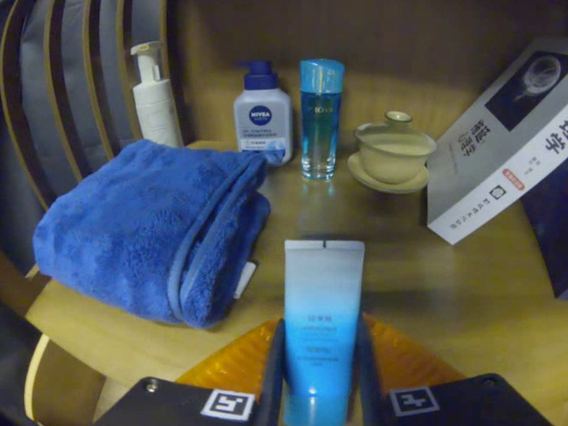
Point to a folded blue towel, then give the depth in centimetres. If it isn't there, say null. x=153, y=229, 15.9 centimeters
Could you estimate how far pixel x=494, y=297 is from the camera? Seen from the camera, pixel x=494, y=297 lies at a depth of 16.4 centimeters.
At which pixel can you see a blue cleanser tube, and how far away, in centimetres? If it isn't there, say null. x=322, y=324, 11.7 centimeters
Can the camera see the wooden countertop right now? Yes
